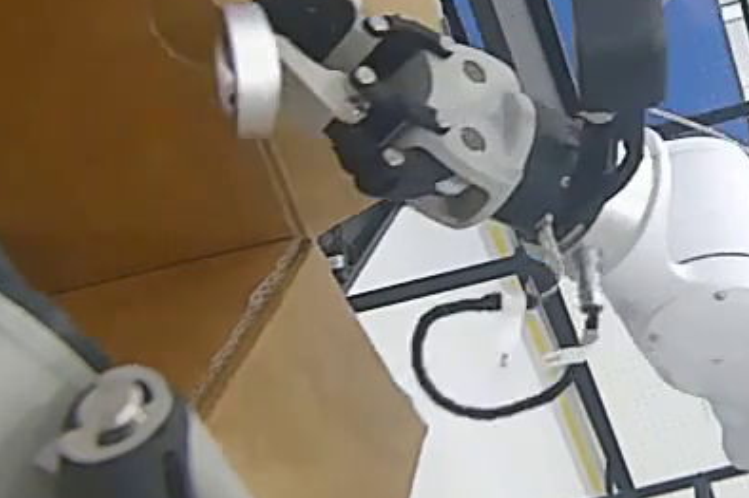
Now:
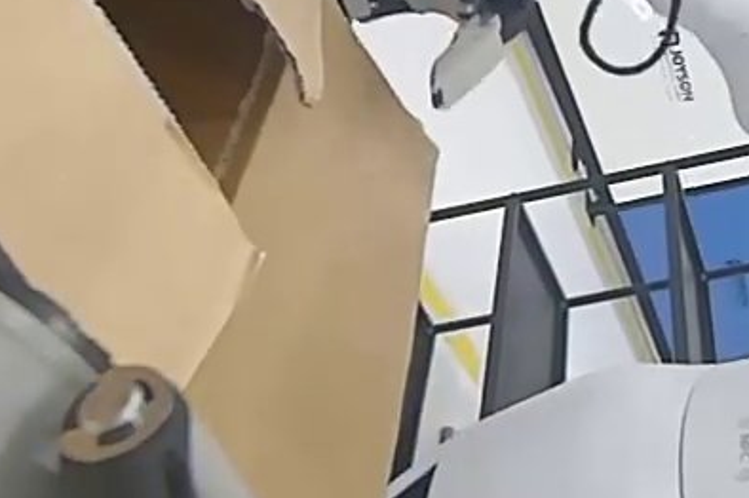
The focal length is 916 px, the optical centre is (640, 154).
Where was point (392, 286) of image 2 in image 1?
out of view
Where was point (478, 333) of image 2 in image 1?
out of view
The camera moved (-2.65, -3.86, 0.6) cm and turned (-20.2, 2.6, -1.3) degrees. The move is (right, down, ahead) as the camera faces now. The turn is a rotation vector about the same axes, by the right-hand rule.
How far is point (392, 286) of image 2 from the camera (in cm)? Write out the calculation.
Match in image 1: out of view, so can't triangulate
Estimated depth ≈ 40.7 cm
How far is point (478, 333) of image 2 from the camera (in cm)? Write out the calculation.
Match in image 1: out of view, so can't triangulate
Estimated depth ≈ 223.4 cm
